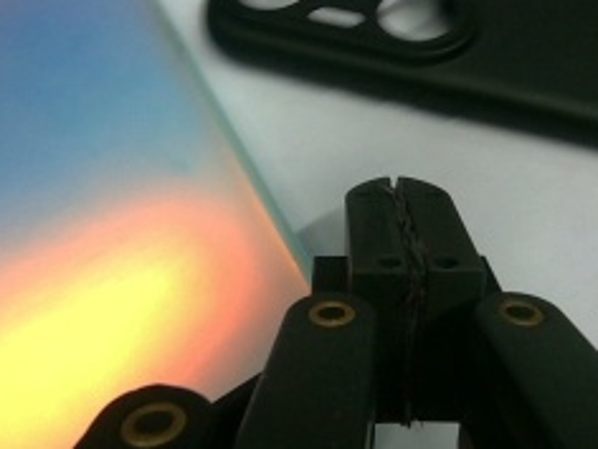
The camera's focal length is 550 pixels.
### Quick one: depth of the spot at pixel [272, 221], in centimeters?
11.6 cm

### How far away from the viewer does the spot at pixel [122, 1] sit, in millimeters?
142 mm

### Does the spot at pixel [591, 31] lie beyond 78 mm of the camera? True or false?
true

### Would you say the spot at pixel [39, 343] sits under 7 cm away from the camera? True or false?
false

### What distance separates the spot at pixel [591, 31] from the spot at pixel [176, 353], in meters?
0.116 m

